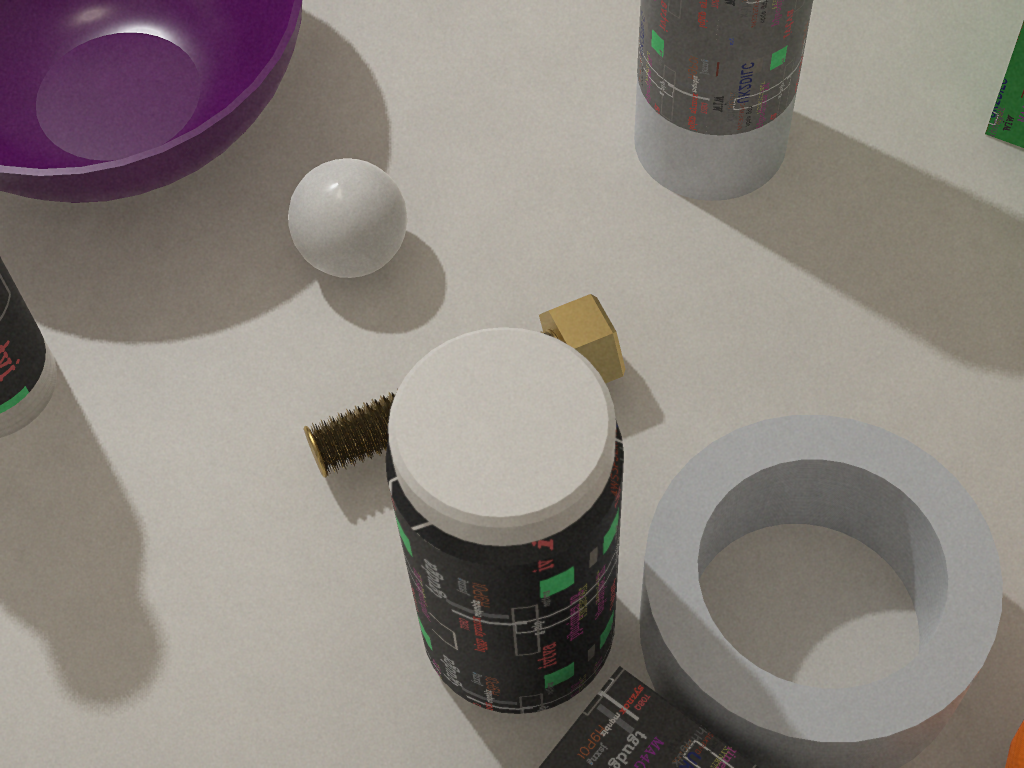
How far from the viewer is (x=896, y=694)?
0.48 meters

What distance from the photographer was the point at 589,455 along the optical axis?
16.35 inches

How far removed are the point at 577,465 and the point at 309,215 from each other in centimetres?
21.0

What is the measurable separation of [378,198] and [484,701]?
185 mm

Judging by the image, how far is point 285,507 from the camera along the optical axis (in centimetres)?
57.1

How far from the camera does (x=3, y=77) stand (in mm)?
663

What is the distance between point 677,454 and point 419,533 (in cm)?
17.0

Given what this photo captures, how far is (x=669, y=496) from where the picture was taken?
0.52 meters

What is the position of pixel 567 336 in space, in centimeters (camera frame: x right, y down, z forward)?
(1.9, -1.6, 56.5)

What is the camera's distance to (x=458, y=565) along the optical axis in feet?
1.41

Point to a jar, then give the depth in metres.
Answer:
(509, 515), 0.408 metres

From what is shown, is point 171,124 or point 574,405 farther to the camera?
point 171,124

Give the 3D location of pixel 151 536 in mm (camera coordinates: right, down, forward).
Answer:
(-125, 53, 567)

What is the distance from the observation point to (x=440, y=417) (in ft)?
1.39

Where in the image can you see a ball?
(347,218)

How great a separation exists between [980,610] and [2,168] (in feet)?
1.18

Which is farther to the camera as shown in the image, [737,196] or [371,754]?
[737,196]

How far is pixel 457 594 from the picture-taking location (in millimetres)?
447

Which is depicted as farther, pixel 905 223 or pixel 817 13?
pixel 817 13
